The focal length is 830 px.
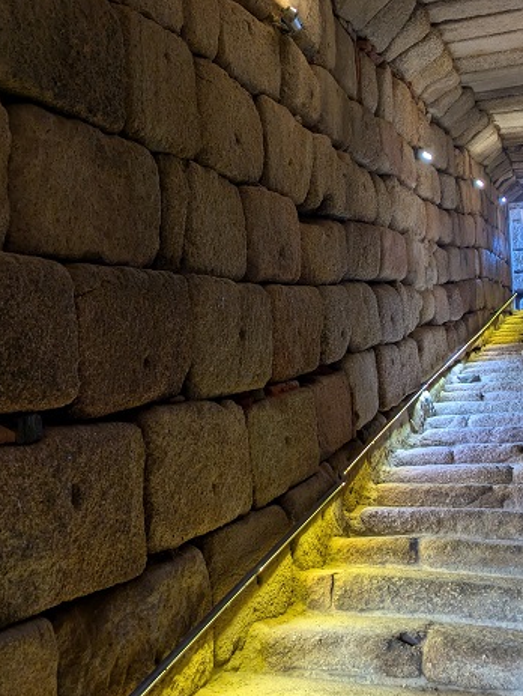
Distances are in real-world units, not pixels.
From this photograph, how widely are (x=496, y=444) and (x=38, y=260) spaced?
3583 millimetres

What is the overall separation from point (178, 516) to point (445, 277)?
207 inches

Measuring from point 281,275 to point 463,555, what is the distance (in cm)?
147

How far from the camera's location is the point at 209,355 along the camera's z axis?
9.93 ft

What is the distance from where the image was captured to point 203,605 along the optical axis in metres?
2.90

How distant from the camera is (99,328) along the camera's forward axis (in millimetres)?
2369

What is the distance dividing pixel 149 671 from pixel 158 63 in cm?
195

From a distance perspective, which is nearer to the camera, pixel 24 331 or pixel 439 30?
pixel 24 331

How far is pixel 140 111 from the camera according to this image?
2664 mm

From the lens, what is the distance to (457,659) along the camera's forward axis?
2.97 metres

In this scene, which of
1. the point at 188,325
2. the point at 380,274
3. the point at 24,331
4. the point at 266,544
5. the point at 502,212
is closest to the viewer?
the point at 24,331

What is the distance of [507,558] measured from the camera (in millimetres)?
3612

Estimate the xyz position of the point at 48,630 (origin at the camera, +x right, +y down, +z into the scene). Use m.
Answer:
(-0.53, 0.70, 2.09)

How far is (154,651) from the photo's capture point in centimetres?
256

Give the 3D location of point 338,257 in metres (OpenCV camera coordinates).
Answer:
(0.42, -0.49, 4.54)

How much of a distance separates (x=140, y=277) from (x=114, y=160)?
1.20 feet

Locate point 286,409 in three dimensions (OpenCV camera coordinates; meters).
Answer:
(0.11, 0.27, 3.68)

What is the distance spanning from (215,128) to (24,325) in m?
1.44

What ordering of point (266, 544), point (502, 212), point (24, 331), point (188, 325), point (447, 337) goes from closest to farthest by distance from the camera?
1. point (24, 331)
2. point (188, 325)
3. point (266, 544)
4. point (447, 337)
5. point (502, 212)

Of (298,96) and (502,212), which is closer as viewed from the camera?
(298,96)

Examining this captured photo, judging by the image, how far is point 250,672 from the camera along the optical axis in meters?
3.15

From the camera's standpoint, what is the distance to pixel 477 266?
9.45 metres
